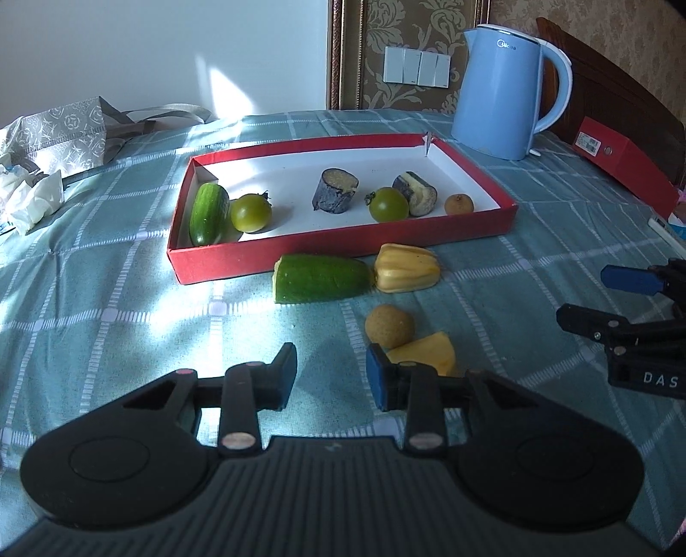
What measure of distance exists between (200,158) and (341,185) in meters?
0.181

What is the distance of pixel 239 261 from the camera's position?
227 mm

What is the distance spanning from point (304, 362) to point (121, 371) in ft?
0.401

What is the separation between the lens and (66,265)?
0.239m

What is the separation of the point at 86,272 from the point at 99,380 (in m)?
0.126

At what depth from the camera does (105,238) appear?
10.61 inches

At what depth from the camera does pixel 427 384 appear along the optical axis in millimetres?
86

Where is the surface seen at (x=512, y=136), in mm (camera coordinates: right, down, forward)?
(305, -230, 447)

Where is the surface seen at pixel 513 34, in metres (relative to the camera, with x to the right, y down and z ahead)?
(0.283, -0.371, 0.335)

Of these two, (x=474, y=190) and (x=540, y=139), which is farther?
(x=540, y=139)

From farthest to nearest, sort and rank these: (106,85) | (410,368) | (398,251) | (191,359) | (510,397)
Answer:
(106,85) → (398,251) → (191,359) → (410,368) → (510,397)

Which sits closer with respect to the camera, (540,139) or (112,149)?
(112,149)

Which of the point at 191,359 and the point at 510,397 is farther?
the point at 191,359

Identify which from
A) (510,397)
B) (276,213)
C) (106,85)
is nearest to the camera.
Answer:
(510,397)

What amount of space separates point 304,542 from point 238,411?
1.65 inches

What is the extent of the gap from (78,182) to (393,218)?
0.474 m

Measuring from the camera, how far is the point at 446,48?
0.598 meters

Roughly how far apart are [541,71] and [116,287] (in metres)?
0.654

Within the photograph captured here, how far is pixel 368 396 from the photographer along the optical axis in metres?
0.172

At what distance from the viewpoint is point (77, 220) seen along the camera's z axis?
298 mm

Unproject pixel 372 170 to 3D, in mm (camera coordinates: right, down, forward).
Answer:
(48, -123, 371)

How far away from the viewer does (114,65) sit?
505 mm

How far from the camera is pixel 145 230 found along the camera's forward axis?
28.0cm
